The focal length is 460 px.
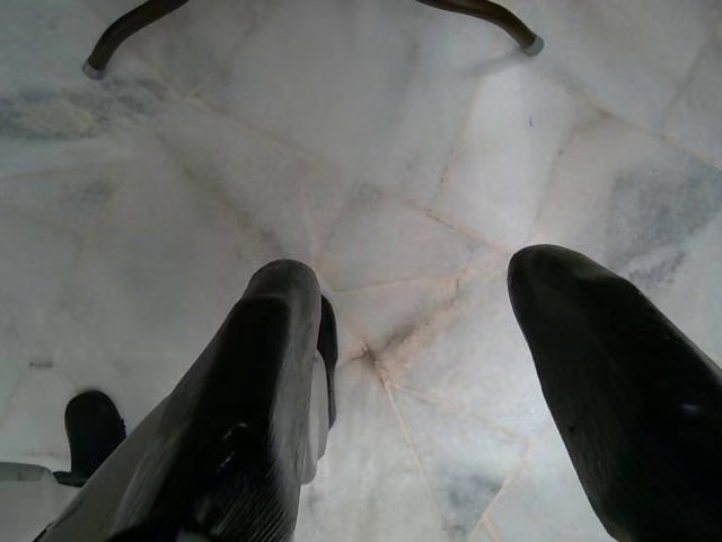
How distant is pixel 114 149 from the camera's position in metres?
0.642

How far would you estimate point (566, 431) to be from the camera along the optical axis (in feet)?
0.261

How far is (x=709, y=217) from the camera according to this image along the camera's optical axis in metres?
0.655

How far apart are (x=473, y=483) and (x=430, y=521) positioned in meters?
0.079

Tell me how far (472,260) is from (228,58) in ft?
1.479

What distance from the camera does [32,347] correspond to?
0.632m

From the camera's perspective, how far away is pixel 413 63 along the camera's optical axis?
64.7 centimetres

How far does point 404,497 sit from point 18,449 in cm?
53.8

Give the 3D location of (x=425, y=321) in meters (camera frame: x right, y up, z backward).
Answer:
(0.089, -0.074, -0.638)

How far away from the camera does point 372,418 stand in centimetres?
63.3

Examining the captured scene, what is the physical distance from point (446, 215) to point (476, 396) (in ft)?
0.846

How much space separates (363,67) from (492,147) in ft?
0.709

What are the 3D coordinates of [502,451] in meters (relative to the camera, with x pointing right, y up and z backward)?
(0.196, -0.255, -0.635)

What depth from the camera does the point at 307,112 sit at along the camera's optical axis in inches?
25.37

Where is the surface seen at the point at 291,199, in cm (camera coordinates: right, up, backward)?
(-10.0, 9.7, -64.1)

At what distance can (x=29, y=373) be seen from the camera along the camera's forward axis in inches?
24.85

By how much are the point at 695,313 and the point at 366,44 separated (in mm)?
608

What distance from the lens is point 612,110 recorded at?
654 millimetres
